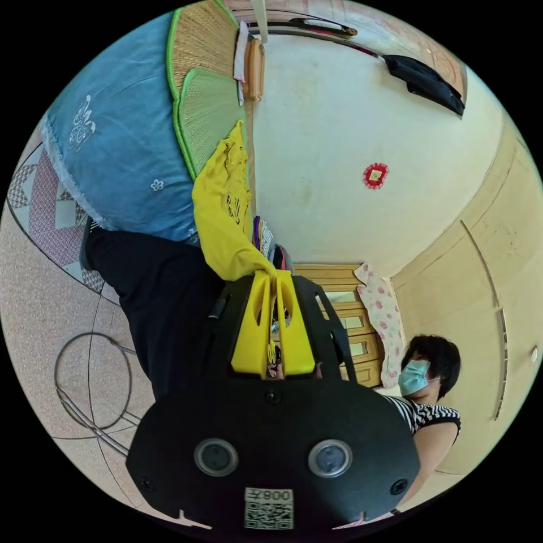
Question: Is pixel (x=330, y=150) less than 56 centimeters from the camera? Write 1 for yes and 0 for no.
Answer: 0

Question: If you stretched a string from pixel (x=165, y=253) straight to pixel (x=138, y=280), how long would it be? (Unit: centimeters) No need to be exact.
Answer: 8 centimeters

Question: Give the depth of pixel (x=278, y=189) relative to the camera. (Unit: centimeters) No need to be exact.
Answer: 136 centimeters

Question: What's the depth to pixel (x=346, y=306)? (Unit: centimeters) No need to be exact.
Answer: 217 centimeters

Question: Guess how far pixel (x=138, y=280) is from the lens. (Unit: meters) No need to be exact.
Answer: 0.25 meters

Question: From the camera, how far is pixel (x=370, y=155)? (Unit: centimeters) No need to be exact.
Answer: 96 centimeters

